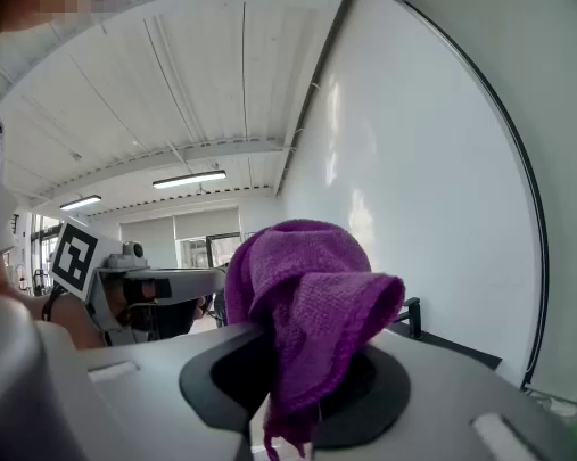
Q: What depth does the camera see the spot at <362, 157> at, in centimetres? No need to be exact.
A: 102 centimetres
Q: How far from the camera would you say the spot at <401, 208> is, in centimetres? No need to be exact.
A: 77 centimetres
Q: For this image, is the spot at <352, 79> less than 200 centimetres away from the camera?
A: Yes
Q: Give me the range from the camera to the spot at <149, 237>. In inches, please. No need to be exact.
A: 160 inches
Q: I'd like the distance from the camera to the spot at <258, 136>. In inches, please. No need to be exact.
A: 94 inches
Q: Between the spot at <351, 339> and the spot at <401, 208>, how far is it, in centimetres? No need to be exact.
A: 92 centimetres
